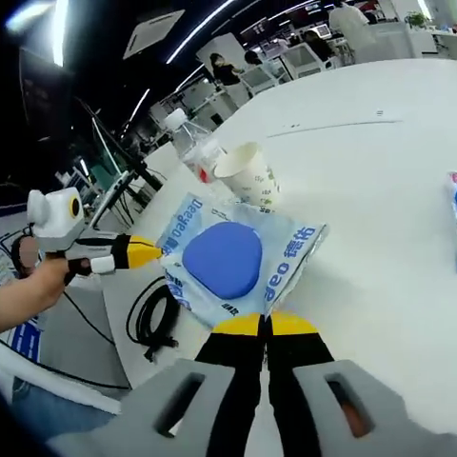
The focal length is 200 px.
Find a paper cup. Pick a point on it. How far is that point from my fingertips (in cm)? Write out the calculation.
Where the fingertips would meet: at (276, 304), depth: about 12.8 cm
Paper cup: at (243, 168), depth: about 21.6 cm
Ahead = object depth - fingertip depth = 21.6 - 12.8 = 8.8 cm
Right of the fingertips: about -3.0 cm
Down from the fingertips: about -11.4 cm
Total distance = sqrt(ahead^2 + right^2 + down^2) = sqrt(8.8^2 + (-3.0)^2 + (-11.4)^2) = 14.7 cm
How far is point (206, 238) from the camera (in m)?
0.22
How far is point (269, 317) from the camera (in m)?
0.10
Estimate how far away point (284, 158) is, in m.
0.35
